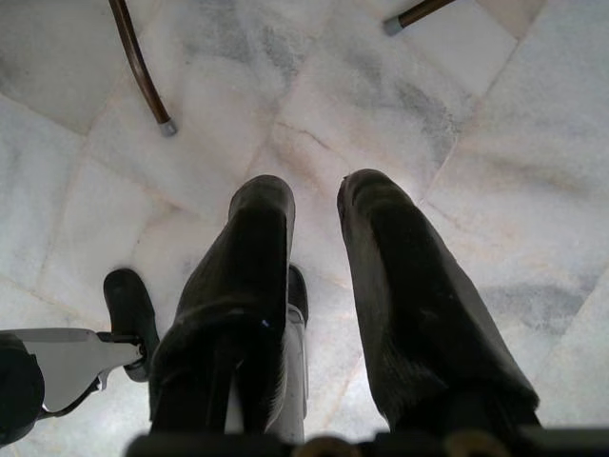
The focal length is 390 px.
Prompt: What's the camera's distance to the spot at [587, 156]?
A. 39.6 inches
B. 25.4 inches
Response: B

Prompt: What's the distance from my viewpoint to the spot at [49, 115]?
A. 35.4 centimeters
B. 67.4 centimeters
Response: B

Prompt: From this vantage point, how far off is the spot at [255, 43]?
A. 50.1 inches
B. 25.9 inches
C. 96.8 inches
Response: B

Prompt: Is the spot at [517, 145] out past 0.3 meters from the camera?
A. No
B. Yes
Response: B

